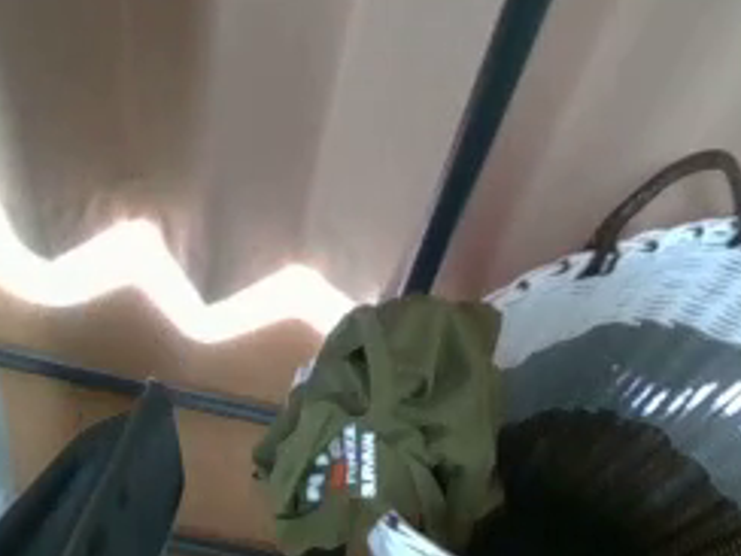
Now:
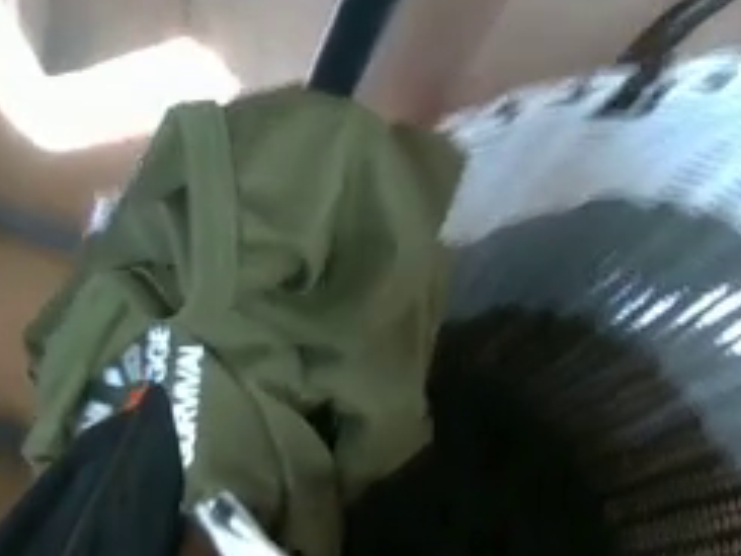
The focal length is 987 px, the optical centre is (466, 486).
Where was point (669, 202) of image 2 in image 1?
[650, 319]
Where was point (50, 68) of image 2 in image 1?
[208, 300]
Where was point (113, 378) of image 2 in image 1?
[322, 460]
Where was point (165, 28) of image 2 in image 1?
[282, 261]
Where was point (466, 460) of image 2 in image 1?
[535, 537]
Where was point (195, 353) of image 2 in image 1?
[370, 437]
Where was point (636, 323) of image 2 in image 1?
[646, 409]
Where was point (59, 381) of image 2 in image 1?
[290, 469]
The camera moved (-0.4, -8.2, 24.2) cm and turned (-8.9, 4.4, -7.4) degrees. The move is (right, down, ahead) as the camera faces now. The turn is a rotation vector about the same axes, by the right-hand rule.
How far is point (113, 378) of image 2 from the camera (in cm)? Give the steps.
Same point in image 1: (322, 460)
Lens distortion: small
Corrected for the turn = (322, 460) rotated by (8.9, -4.4, 7.4) degrees = (255, 279)
Disparity in x = 255 − 113 = 142 px
Pixels from centre = 255 − 466 = -211 px
Depth = (focal length × move right − pixels from centre × move ahead) ÷ disparity = (987 × (-0.4) − (-211) × 24.2) ÷ 142 = (-394.8 − (-5106.2)) ÷ 142 = 4711.4 ÷ 142 = 33.2 cm
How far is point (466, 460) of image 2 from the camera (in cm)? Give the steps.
Same point in image 1: (535, 537)
Lens distortion: small
Corrected for the turn = (535, 537) rotated by (8.9, -4.4, 7.4) degrees = (462, 387)
Disparity in y = 387 − 460 = -73 px
Pixels from centre = 387 − 486 = -99 px
Depth = (focal length × move down − pixels from centre × move ahead) ÷ disparity = (987 × (-8.2) − (-99) × 24.2) ÷ (-73) = (-8093.4 − (-2395.8)) ÷ (-73) = -5697.6 ÷ (-73) = 78.0 cm
